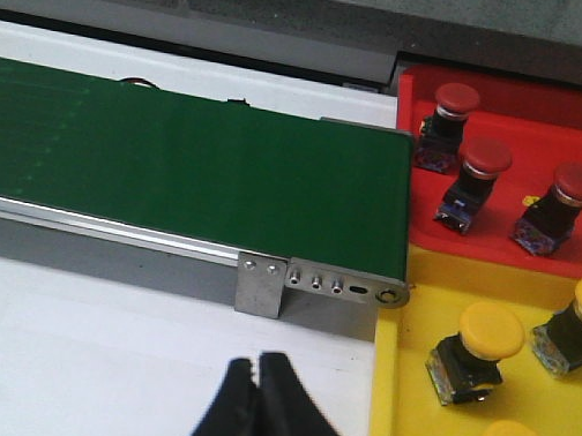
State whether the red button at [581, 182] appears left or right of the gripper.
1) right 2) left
1
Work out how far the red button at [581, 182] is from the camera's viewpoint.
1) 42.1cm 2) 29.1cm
1
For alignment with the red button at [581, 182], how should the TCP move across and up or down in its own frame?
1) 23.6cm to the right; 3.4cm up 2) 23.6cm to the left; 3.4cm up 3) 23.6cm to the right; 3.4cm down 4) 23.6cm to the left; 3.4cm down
3
